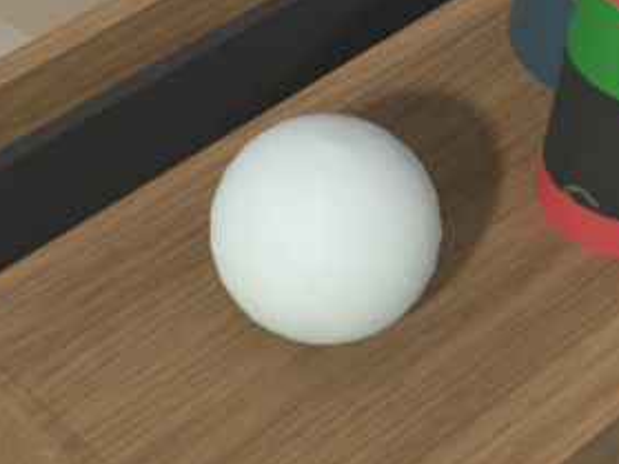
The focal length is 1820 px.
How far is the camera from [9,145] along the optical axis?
2.136 ft

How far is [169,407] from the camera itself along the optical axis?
20.52 inches

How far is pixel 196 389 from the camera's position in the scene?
0.527 meters

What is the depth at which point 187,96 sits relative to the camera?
2.312 feet

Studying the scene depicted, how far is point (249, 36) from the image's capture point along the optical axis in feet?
2.342

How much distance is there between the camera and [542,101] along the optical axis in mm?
631
